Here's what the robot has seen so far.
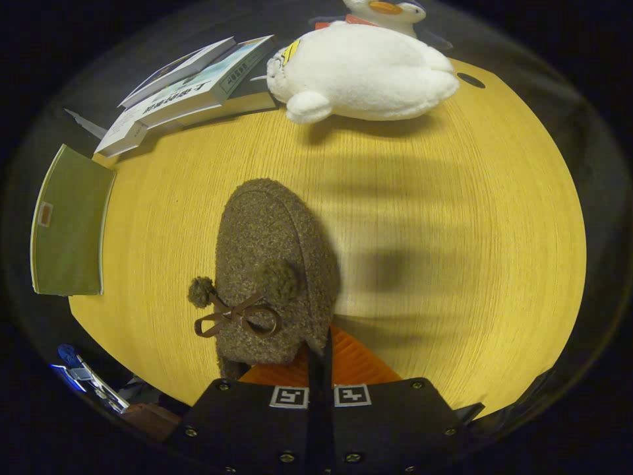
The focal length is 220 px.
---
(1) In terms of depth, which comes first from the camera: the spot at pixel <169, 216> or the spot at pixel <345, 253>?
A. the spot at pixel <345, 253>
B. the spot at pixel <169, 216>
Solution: A
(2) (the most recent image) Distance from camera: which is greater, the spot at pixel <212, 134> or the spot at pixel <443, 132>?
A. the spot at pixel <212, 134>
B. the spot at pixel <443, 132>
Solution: A
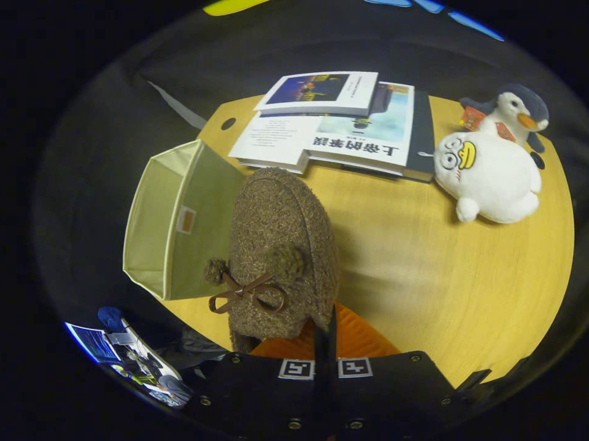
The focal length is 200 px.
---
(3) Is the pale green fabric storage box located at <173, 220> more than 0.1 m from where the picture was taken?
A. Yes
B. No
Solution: A
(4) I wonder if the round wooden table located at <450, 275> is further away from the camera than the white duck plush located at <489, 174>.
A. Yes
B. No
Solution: A
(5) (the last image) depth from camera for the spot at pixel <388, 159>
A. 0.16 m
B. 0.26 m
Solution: B
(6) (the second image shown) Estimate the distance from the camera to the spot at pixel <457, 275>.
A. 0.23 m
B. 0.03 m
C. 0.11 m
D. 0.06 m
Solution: A
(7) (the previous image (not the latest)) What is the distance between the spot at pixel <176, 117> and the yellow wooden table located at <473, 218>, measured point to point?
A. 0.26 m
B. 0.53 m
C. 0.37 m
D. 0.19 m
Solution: C
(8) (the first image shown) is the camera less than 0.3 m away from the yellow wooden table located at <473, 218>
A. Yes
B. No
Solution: A
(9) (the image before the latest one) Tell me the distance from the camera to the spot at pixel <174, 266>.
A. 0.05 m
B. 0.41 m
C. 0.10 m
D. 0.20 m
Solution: D
